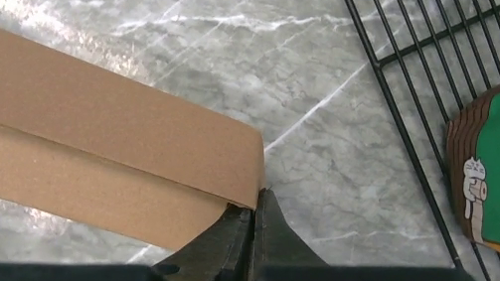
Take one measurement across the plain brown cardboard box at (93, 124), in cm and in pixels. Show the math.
Real span ≈ 5.6 cm
Endpoints: (59, 214), (113, 73)
Span in pixels = √((113 - 59)² + (214 - 73)²) = 151 px
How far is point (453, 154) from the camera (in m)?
0.252
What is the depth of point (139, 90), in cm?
14.8
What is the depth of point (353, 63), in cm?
26.3
